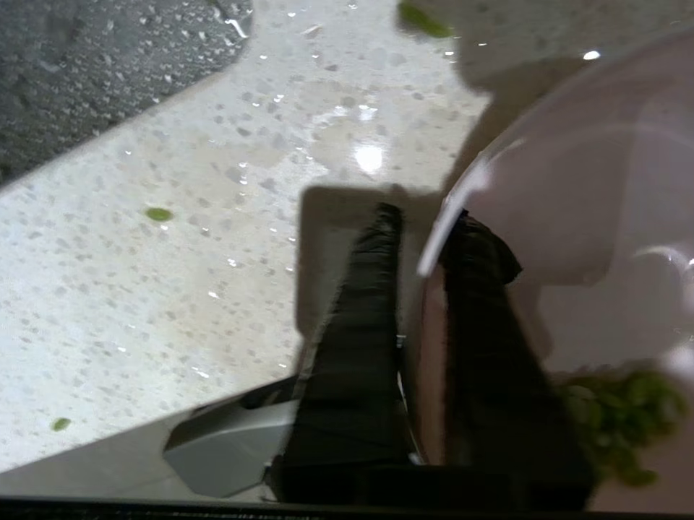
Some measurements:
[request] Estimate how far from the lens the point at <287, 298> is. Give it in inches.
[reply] 5.9in
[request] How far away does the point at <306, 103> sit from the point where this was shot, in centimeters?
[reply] 12.8cm
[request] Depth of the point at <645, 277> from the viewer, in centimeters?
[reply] 14.9cm
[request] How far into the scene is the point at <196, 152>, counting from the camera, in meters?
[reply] 0.138m
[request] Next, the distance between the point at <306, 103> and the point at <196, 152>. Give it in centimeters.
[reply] 3.5cm
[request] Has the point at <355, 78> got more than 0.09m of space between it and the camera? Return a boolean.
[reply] true
